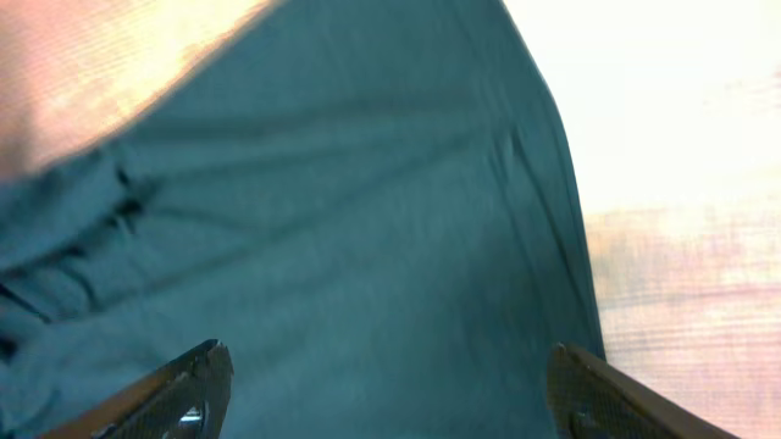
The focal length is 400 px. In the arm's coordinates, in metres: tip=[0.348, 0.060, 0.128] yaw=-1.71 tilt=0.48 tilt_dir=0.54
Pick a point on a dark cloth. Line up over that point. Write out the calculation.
Dark cloth: pixel (323, 218)
Where the gripper would land: (462, 265)
Error right in the image ≈ -0.087 m
Error up in the image ≈ 0.025 m
Image right, in the arm's axes = (cos(yaw), sin(yaw)) = (cos(-1.71), sin(-1.71)) = (-0.139, -0.990)
Image up, in the arm's axes = (-sin(yaw), cos(yaw)) = (0.990, -0.139)
Move = error right × image right + error up × image up = -0.087 × (-0.139, -0.990) + 0.025 × (0.990, -0.139) = (0.037, 0.083) m
New position = tip + move = (0.348, 0.060) + (0.037, 0.083) = (0.385, 0.143) m
Length of the move = √(0.037² + 0.083²) = 0.091 m
Lined up before moving (within 0.02 m)? 0.091 ≥ 0.02, so no
